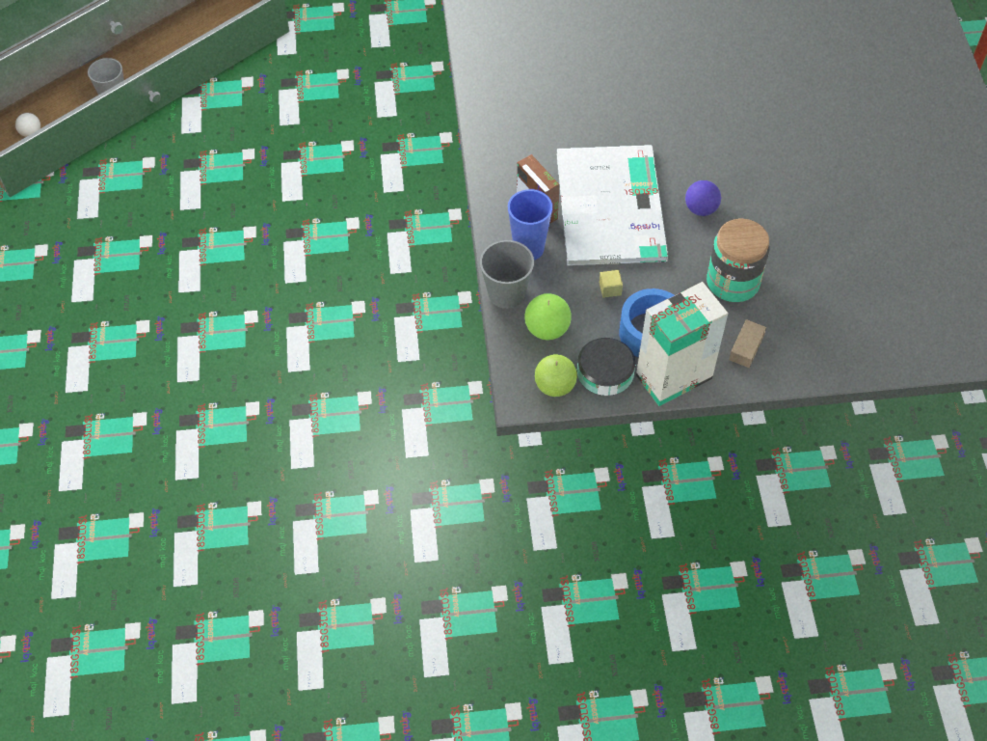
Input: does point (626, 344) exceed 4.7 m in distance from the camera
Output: no
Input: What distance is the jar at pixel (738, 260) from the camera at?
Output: 2.04 m
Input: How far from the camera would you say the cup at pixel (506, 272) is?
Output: 2.14 m
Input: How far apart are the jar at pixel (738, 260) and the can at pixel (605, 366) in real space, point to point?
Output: 0.25 m
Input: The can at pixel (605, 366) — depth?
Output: 2.03 m
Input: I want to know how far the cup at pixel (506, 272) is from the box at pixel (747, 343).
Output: 0.38 m
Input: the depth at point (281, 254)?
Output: 3.13 m
